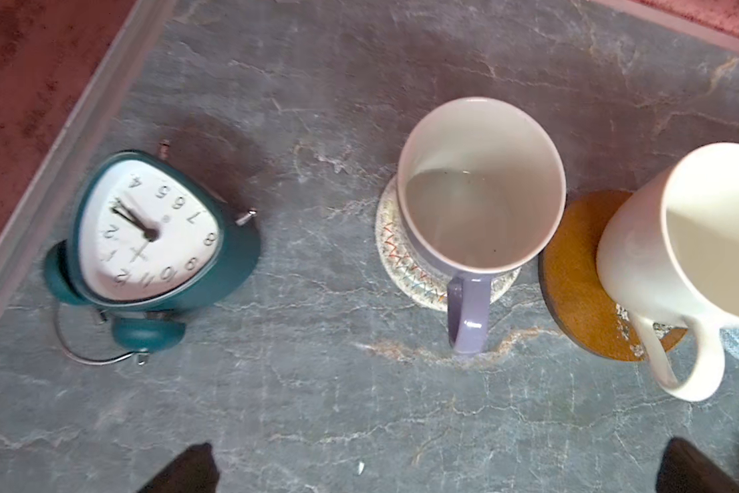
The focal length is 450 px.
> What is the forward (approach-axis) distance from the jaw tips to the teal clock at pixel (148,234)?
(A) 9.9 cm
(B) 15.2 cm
B
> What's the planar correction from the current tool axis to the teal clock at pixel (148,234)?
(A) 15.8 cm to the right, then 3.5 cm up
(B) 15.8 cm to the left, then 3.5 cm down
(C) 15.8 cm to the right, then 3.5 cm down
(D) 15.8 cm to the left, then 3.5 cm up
B
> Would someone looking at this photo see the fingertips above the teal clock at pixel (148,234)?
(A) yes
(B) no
B
